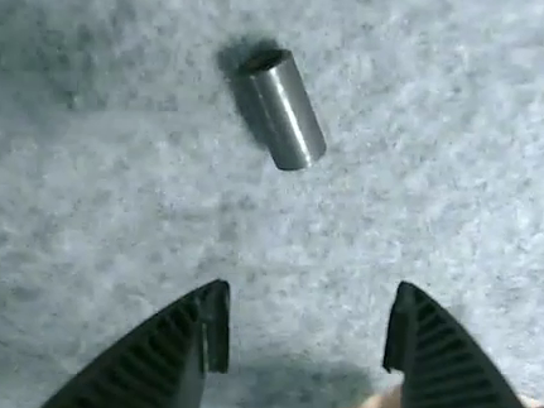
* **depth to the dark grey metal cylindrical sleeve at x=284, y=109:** 16.7 cm.
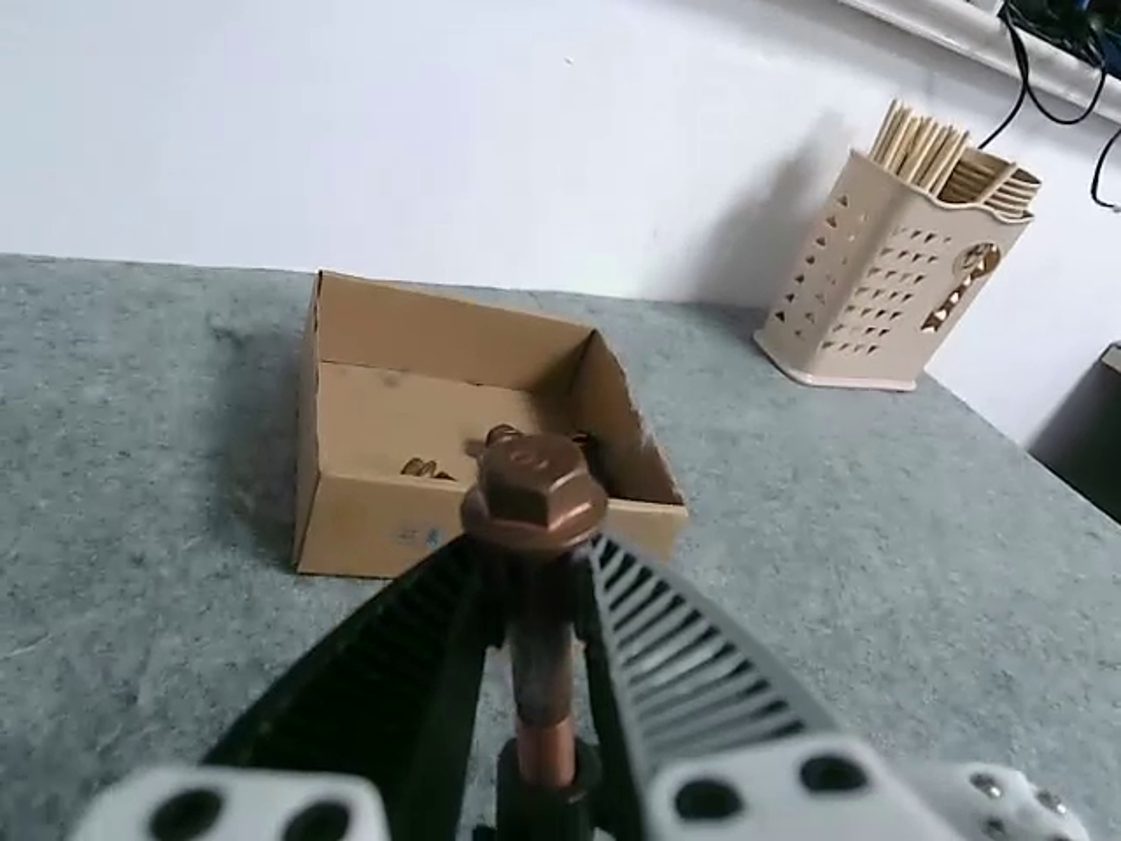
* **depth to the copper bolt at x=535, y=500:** 10.4 cm.
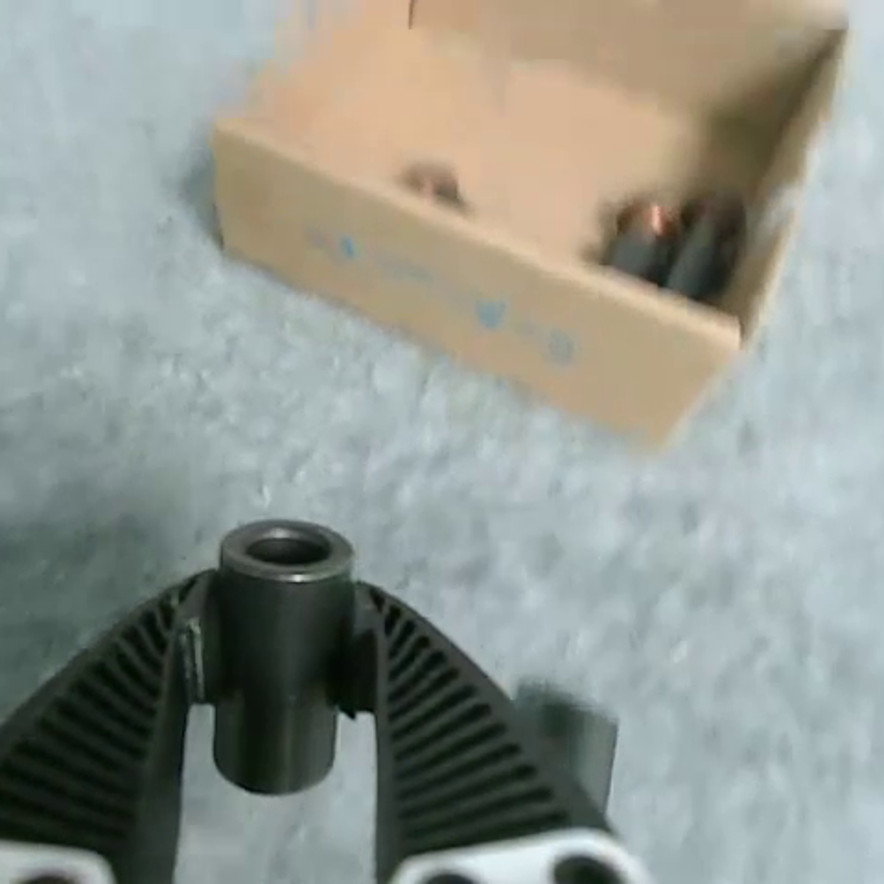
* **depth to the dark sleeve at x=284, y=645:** 11.0 cm.
